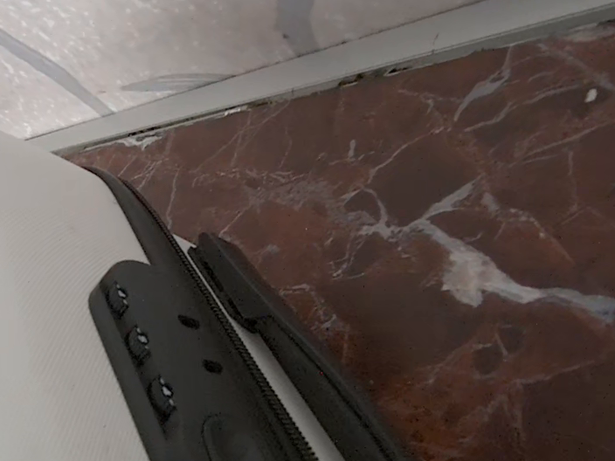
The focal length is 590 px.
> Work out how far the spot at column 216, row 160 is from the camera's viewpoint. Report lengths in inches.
About 15.3 inches
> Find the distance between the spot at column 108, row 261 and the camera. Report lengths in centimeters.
About 18.0 centimeters
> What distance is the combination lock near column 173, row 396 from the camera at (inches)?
About 5.4 inches
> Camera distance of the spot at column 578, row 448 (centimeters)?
About 24.1 centimeters
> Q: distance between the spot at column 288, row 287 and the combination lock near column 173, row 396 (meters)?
About 0.192 meters
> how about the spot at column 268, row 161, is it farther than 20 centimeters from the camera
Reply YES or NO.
YES
